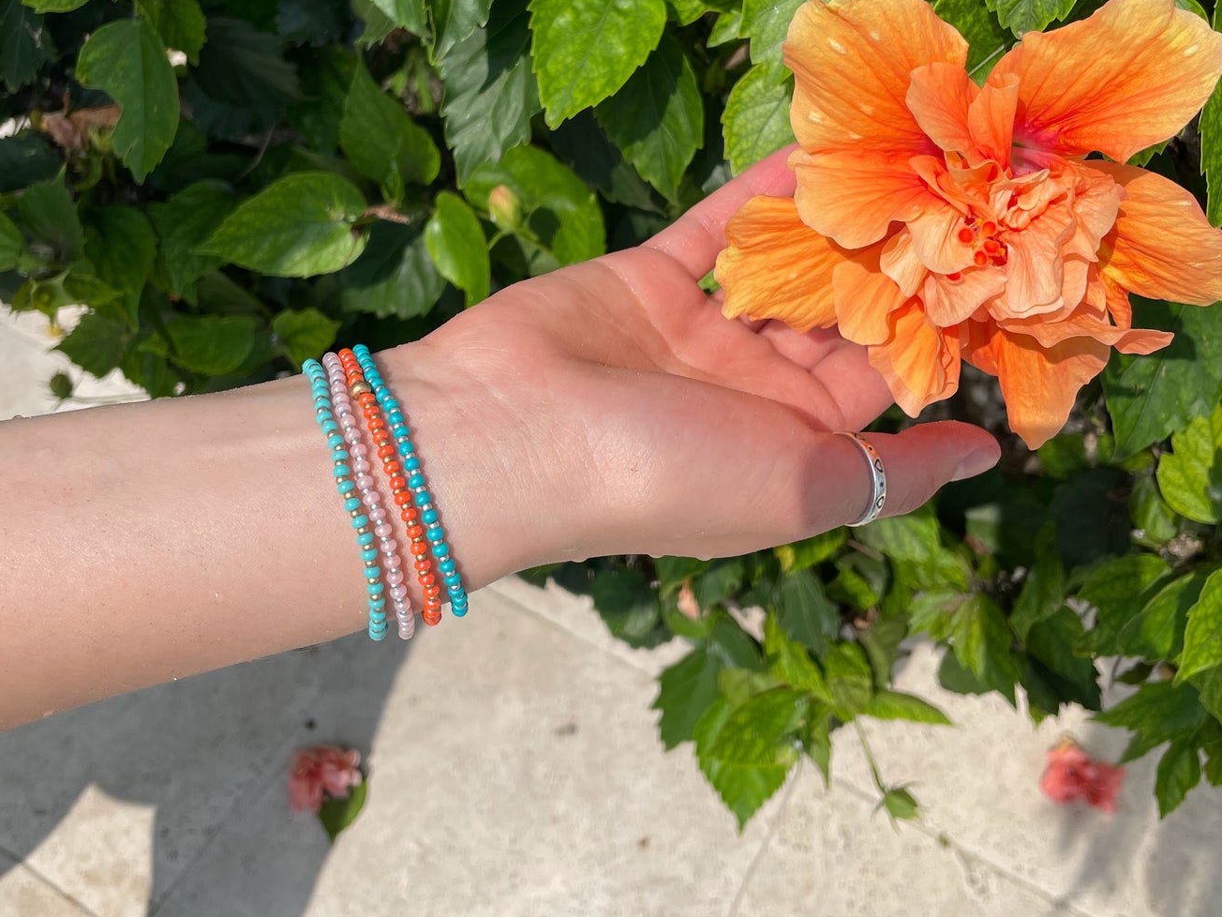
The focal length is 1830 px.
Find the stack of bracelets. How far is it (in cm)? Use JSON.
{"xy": [367, 500], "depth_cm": 43.3}
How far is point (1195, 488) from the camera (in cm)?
51.3
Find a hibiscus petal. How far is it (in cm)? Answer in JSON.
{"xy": [1113, 77], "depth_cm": 34.9}
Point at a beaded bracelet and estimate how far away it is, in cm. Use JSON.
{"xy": [418, 488], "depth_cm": 43.5}
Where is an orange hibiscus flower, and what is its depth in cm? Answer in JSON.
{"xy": [983, 198], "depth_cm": 36.0}
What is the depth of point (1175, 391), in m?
0.446
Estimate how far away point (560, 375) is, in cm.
45.3
